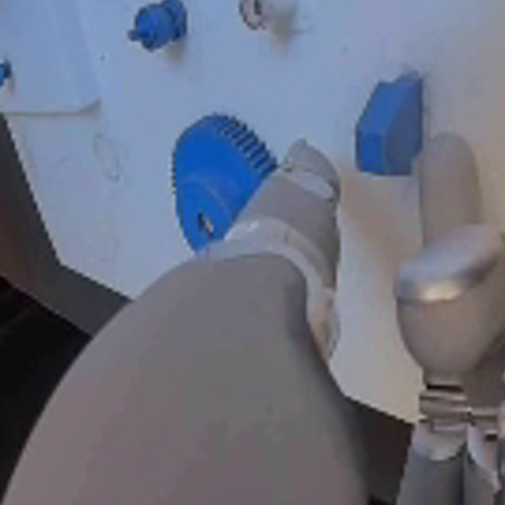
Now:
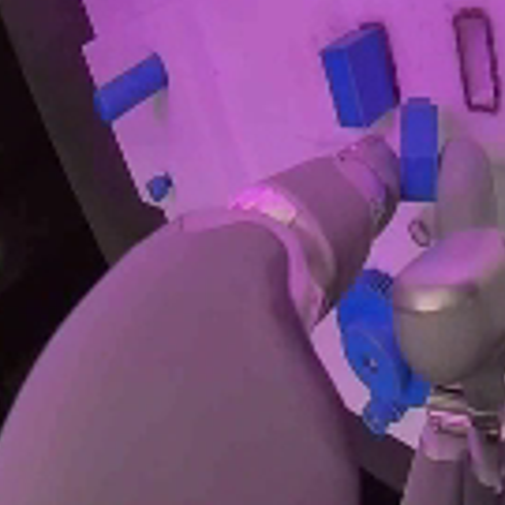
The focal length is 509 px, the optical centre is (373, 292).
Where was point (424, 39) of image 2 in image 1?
out of view
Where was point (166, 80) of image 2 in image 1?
out of view
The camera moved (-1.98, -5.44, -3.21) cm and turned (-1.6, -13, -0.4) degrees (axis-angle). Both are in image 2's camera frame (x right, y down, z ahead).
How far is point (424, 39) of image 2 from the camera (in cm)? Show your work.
Match in image 1: out of view, so can't triangulate
Depth ≈ 14.0 cm
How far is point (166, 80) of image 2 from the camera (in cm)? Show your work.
Match in image 1: out of view, so can't triangulate
Depth ≈ 24.5 cm
